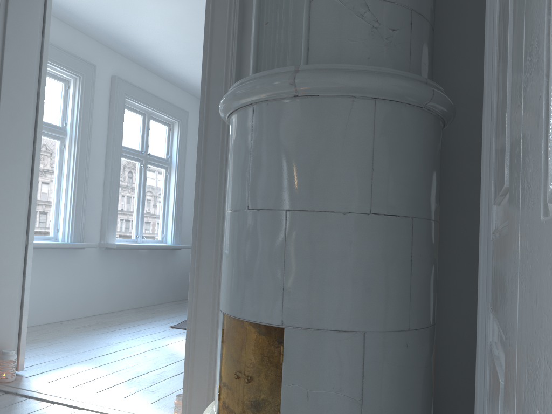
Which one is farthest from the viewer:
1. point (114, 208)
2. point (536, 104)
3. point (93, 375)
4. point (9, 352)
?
point (114, 208)

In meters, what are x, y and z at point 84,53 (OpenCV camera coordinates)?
(-1.90, -1.60, 4.73)

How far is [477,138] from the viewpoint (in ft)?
5.69

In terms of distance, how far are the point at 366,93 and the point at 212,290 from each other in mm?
1113

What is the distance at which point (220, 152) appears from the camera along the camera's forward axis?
81.0 inches

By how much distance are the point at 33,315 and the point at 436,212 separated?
3961mm

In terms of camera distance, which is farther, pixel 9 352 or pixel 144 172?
pixel 144 172

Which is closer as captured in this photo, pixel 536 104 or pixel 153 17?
pixel 536 104

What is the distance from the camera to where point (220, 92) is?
6.83ft

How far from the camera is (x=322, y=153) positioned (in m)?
1.29

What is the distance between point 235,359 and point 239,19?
1.44 metres

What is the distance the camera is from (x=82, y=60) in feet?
15.1

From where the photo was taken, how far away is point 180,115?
622 cm

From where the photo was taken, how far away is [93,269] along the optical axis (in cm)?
493

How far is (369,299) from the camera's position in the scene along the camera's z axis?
127cm

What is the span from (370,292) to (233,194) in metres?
0.51

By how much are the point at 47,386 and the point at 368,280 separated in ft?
6.99

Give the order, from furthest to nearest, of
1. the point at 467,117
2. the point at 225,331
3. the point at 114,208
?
the point at 114,208 → the point at 467,117 → the point at 225,331

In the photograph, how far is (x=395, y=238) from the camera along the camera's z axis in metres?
1.30

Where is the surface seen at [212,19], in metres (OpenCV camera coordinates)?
(-0.28, -0.87, 2.12)

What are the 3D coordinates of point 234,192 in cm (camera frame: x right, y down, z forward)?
(-13, -7, 146)

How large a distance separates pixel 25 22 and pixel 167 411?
2320mm

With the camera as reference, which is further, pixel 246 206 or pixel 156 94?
pixel 156 94
